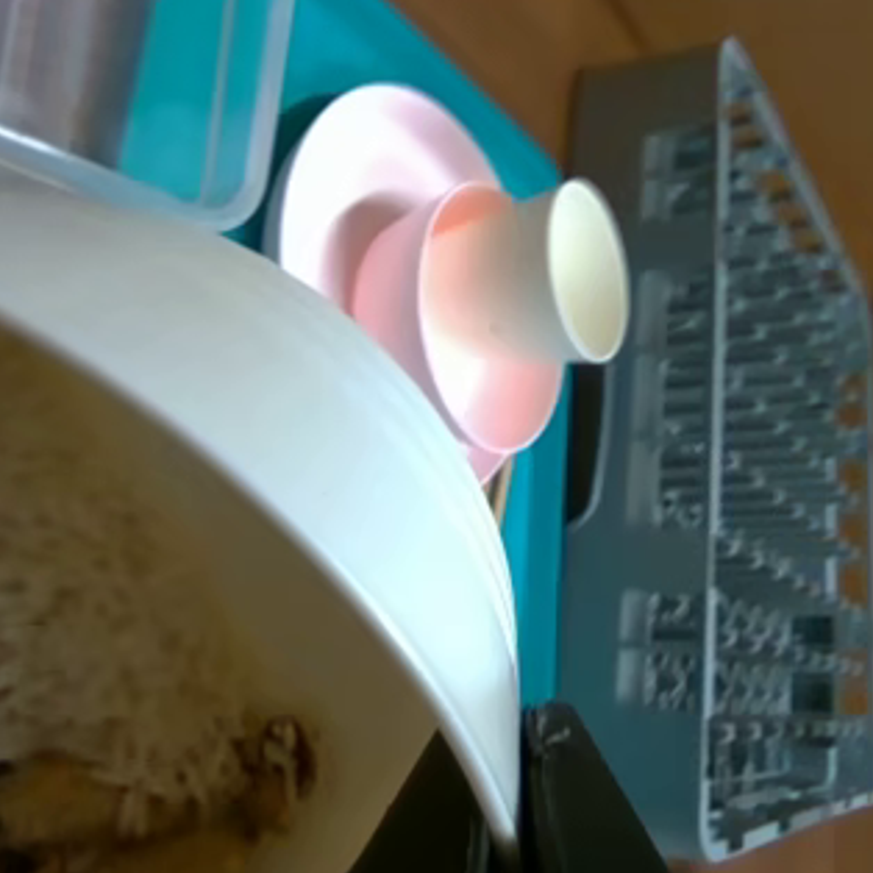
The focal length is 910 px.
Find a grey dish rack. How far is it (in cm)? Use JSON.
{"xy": [693, 735], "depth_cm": 45.7}
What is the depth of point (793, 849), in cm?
92.3
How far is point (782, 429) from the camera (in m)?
0.739
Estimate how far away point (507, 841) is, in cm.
7.0
